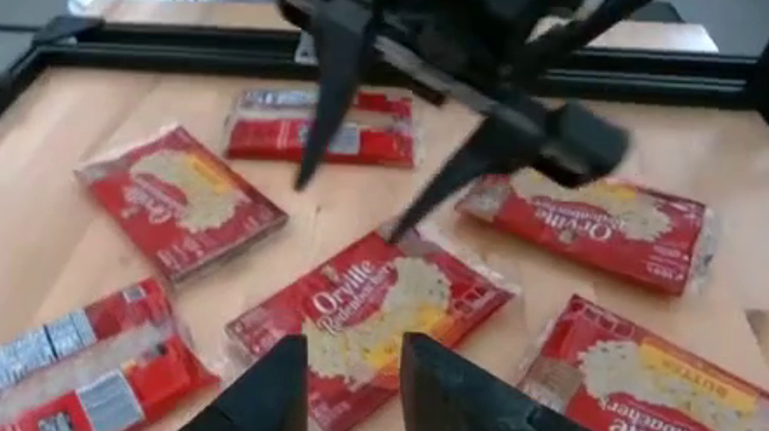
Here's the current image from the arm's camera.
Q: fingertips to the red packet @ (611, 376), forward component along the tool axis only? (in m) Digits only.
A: 0.185
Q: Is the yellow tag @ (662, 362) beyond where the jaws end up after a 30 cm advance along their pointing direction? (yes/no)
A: no
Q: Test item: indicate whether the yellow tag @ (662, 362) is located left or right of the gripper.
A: right
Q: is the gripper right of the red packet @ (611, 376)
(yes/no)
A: no
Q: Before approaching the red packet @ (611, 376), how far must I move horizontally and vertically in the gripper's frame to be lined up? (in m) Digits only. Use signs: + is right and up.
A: (0.165, -0.112)
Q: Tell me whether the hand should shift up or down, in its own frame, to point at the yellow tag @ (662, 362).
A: down
